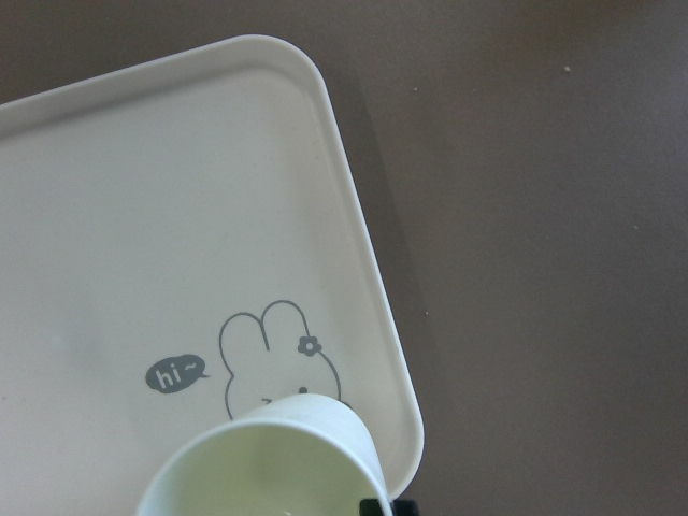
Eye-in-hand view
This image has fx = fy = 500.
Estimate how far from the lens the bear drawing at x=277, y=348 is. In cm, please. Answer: 23.2 centimeters
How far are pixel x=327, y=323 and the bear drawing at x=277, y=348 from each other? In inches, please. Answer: 1.0 inches
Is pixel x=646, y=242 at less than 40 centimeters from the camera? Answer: yes
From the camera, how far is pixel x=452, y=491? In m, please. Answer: 0.227 meters
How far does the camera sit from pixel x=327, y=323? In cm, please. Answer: 23.2 centimeters
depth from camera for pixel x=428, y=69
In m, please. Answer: 0.238 meters
